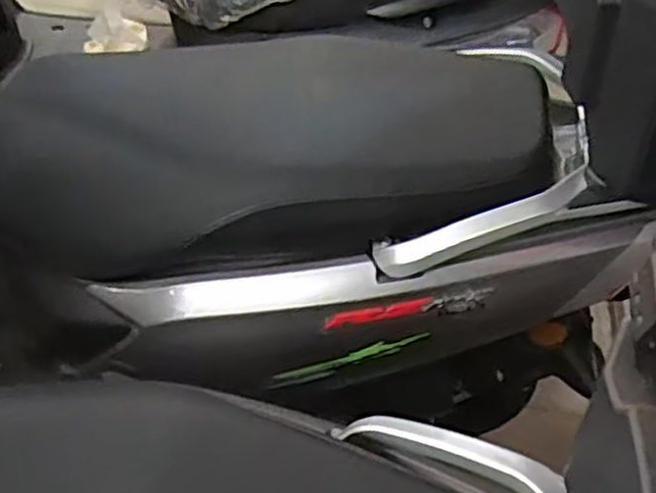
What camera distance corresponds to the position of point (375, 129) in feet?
2.829

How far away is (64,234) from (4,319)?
0.355 metres

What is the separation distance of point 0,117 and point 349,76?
18.16 inches

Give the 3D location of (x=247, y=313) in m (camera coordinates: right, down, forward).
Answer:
(-0.100, 0.083, 0.938)

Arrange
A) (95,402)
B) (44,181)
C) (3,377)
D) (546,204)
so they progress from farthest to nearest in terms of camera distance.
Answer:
(3,377), (44,181), (546,204), (95,402)

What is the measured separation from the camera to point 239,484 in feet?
1.874

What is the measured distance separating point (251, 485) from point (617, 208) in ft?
1.551

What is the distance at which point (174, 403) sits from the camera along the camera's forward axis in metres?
0.605

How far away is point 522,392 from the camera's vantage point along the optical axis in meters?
1.158

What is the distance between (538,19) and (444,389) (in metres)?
0.639

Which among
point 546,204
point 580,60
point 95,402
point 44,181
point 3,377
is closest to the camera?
point 95,402

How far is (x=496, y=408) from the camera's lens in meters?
1.180

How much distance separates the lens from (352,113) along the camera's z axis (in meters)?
0.871

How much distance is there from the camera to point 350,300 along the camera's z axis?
2.874ft

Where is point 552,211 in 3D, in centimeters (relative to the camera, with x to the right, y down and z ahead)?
(24.6, -3.9, 81.3)

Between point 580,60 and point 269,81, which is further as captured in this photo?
point 269,81

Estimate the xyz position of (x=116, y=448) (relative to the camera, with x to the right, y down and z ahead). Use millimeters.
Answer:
(-162, 155, 584)

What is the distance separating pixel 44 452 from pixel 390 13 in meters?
0.910

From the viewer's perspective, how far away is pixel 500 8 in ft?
4.116

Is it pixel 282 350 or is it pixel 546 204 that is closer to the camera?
pixel 546 204

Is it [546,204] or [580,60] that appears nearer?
[580,60]

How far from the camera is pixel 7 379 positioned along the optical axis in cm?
123.1

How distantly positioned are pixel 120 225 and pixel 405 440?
483 mm
